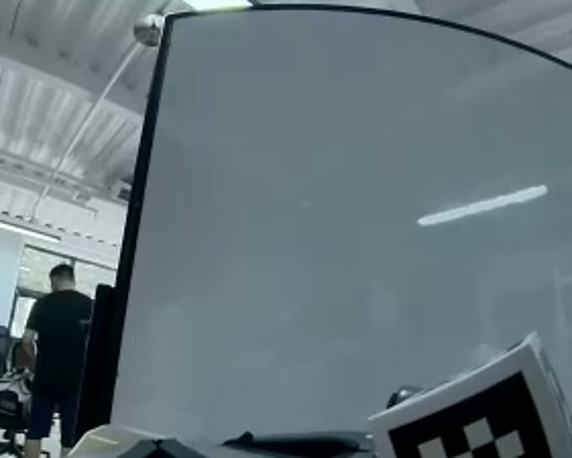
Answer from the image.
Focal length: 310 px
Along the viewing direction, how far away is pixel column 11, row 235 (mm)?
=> 3001
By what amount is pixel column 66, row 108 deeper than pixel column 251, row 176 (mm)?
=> 1842
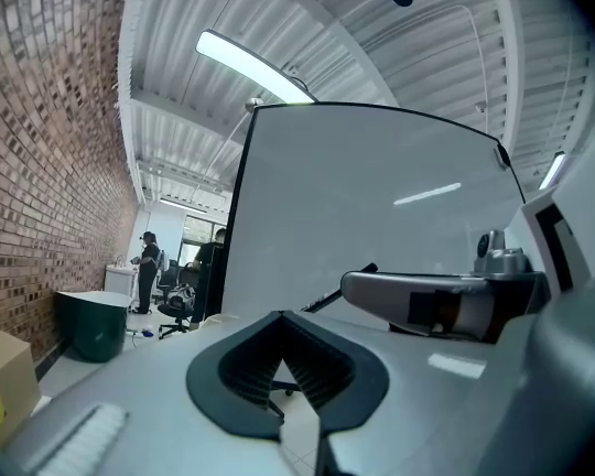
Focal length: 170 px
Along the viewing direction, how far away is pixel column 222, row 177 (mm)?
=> 3303
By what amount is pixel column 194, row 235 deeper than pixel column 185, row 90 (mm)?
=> 2340
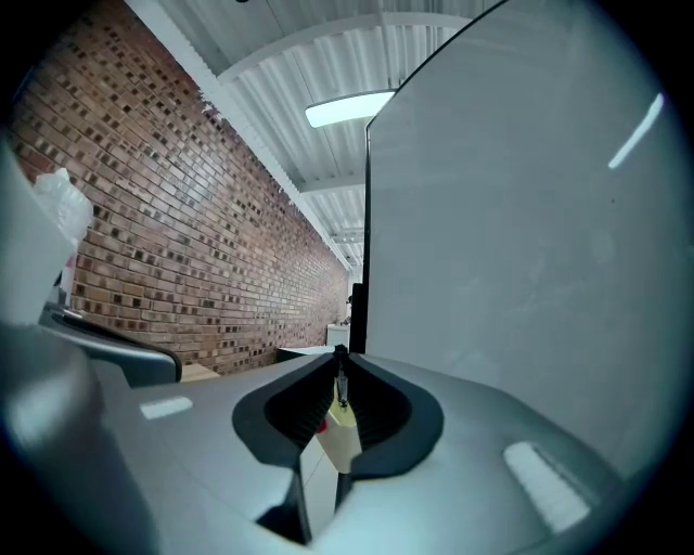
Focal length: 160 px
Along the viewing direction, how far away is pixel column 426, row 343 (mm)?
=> 193
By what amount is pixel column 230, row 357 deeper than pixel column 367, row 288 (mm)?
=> 805
